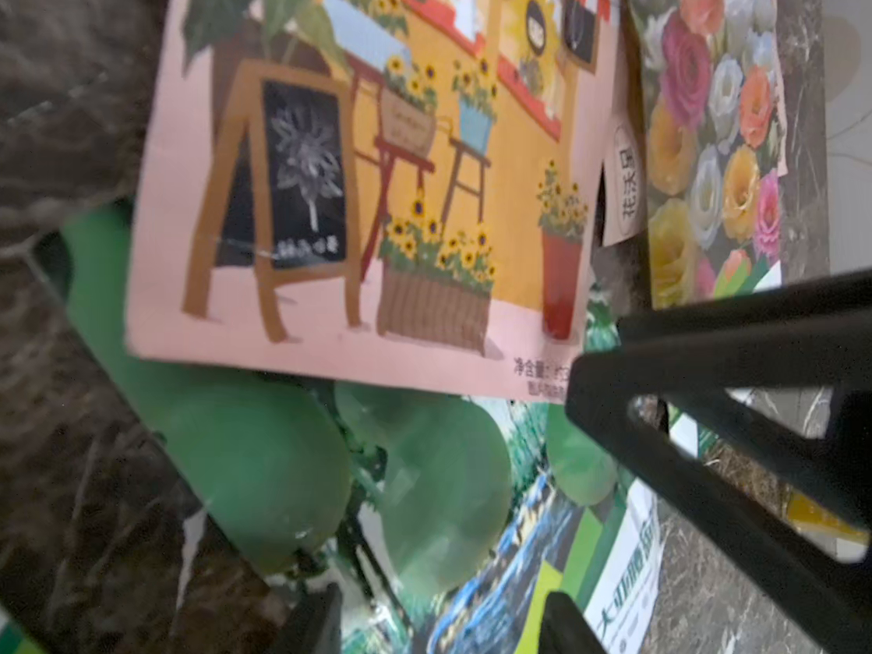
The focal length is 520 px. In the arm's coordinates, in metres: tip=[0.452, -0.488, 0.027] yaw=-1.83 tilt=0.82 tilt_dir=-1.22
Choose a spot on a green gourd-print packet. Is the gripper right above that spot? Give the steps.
Green gourd-print packet: at (418, 491)
Where the gripper would land: (387, 589)
Error right in the picture: about 0.008 m
Error up in the picture: about 0.018 m
Picture right, in the arm's axes = (cos(yaw), sin(yaw)) = (cos(-1.83), sin(-1.83)) = (-0.256, -0.967)
Picture up, in the arm's axes = (-sin(yaw), cos(yaw)) = (0.967, -0.256)
Move = error right * picture right + error up * picture up = 0.008 * (-0.256, -0.967) + 0.018 * (0.967, -0.256) = (0.015, -0.012) m
Target = tip + move = (0.452, -0.488) + (0.015, -0.012) = (0.467, -0.500) m
Length of the move = sqrt(0.015^2 + (-0.012)^2) = 0.019 m
Lined up (within 0.02 m)? 0.019 < 0.02, so yes
